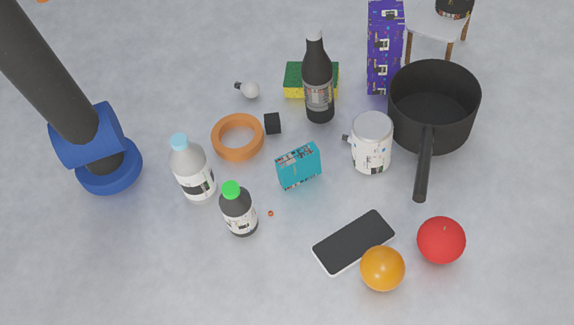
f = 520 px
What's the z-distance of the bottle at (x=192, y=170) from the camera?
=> 90.5 cm.
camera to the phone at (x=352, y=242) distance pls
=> 90.9 cm.
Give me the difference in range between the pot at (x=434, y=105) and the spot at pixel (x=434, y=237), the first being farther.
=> 23.5 cm.
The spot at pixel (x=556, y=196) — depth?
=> 92.6 cm.
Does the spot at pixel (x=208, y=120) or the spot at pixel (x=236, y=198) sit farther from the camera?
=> The spot at pixel (x=208, y=120).
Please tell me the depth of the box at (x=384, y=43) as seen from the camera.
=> 98.6 cm.
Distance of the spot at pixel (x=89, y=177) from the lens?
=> 102.0 cm.
